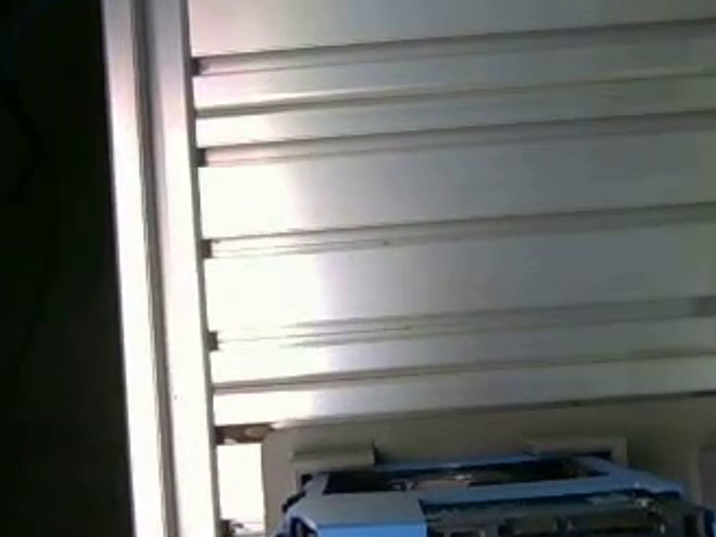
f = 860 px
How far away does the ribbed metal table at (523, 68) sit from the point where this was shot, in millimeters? Roughly 375 millimeters.
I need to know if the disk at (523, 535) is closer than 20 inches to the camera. Yes.
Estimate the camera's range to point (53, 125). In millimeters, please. Roughly 1233 millimeters.
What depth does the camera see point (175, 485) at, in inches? Roughly 14.3 inches.
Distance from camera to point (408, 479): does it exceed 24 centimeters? Yes.
